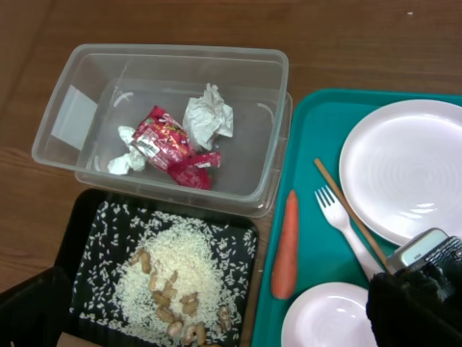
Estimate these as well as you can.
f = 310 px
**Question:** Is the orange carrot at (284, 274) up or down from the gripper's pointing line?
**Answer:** down

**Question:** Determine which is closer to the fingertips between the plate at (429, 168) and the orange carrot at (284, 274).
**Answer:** orange carrot

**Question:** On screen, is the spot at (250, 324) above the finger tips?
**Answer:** no

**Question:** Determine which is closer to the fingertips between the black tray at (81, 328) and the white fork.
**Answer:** white fork

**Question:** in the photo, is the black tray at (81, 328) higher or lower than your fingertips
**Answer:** lower

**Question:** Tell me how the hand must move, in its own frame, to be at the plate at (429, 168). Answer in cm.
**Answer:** right: 25.3; down: 8.6; forward: 27.0

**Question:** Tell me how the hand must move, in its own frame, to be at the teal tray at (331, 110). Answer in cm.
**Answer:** right: 15.3; down: 3.8; forward: 35.5

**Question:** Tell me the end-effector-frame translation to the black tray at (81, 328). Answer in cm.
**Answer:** left: 19.1; down: 30.5; forward: 21.8

